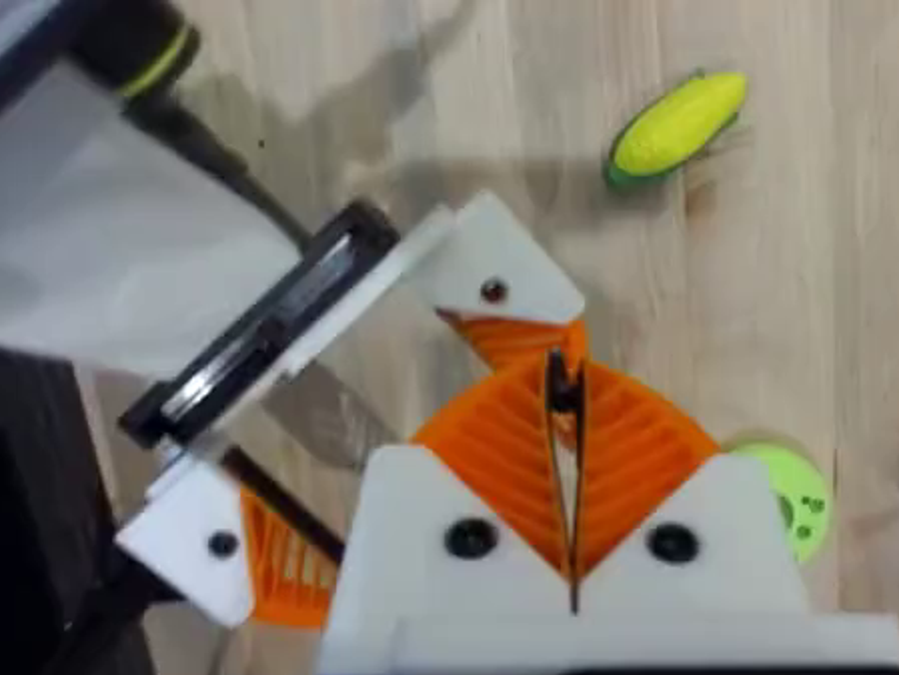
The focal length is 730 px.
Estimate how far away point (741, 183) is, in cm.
43.3
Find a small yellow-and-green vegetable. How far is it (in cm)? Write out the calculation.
Location: (675, 127)
Edge pixels: (607, 177), (743, 78)
Size in the image = √((743 − 607)² + (177 − 78)²) = 168 px
Physical size ≈ 9.0 cm
Distance = focal length × physical size ÷ size in the image = 730 × 9.0 ÷ 168 = 39.1 cm
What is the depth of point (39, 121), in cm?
13.2
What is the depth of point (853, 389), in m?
0.470
